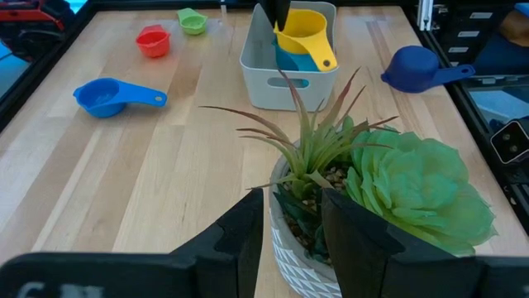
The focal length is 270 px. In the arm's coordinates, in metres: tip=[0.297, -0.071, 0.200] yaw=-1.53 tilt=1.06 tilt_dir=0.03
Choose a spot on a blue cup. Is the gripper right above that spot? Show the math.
Blue cup: pixel (108, 98)
Spot straight below the gripper: below the image
Error right in the image ~ -0.273 m
Error up in the image ~ 0.299 m
Image right, in the arm's axes = (cos(yaw), sin(yaw)) = (cos(-1.53), sin(-1.53)) = (0.041, -0.999)
Image up, in the arm's axes = (-sin(yaw), cos(yaw)) = (0.999, 0.041)
Move = error right * image right + error up * image up = -0.273 * (0.041, -0.999) + 0.299 * (0.999, 0.041) = (0.288, 0.285) m
Goal = tip + move = (0.297, -0.071) + (0.288, 0.285) = (0.585, 0.214) m
Distance to move = sqrt(0.288**2 + 0.285**2) = 0.405 m
Lined up (within 0.02 m)? 0.405 >= 0.02, so no
